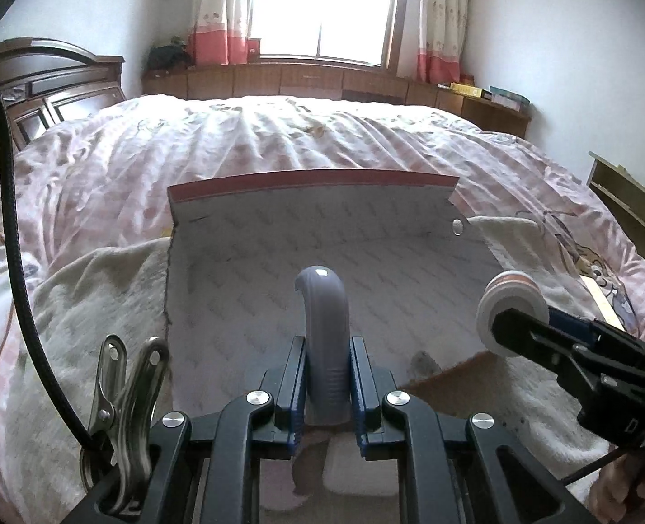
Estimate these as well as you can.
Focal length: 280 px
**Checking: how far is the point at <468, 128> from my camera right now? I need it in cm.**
106 centimetres

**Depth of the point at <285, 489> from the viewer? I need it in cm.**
13 centimetres

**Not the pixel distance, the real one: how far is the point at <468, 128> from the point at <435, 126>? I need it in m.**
0.18 metres

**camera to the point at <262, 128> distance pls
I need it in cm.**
47 centimetres

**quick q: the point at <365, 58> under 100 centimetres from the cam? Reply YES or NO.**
NO

